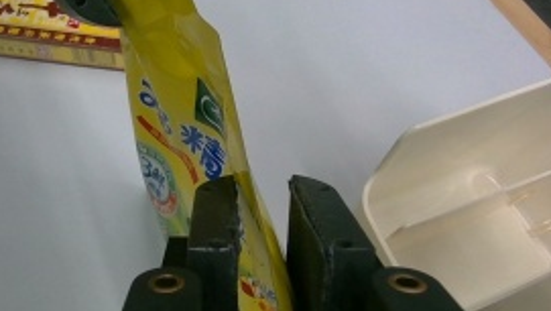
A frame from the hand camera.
Estimate the extra distance from the camera to the white divided bin seen at [506, 216] compared with the printed pouch seen at [188, 114]. Measure in mm. Return JSON.
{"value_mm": 189}

the depth at the flat yellow-red box seen at [47, 33], in mm? Return JSON.
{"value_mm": 304}

camera to pixel [287, 20] longer than camera to pixel [517, 167]? Return JSON.
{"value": true}

Can you tell how far pixel [452, 213] is from the camera, in mm? Return JSON.
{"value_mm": 254}

